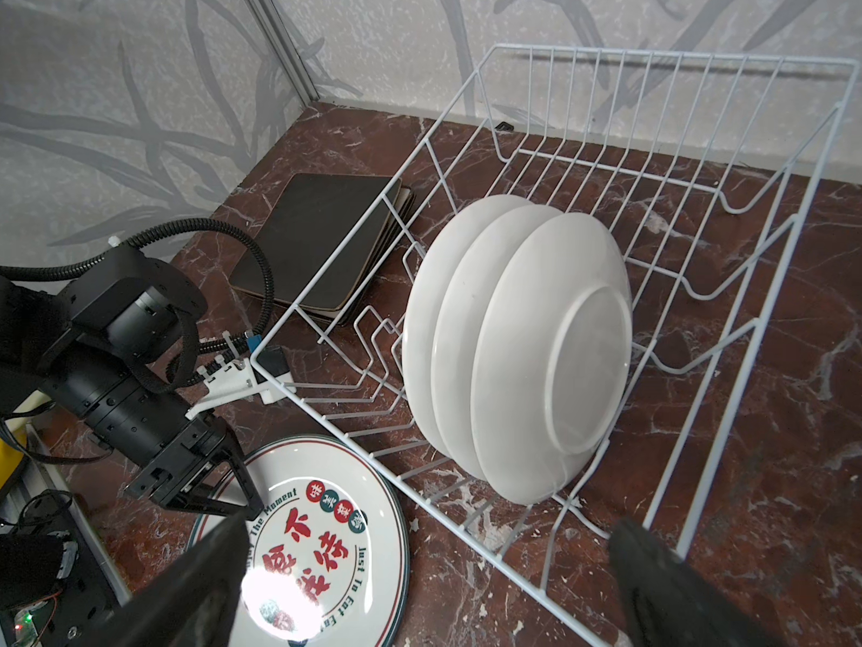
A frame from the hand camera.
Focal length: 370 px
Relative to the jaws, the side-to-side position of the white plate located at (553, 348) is 81 mm to the right.
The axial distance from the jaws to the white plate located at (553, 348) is 127 mm.
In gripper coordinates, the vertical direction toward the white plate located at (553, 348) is down.
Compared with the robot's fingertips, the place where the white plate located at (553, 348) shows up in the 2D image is higher.
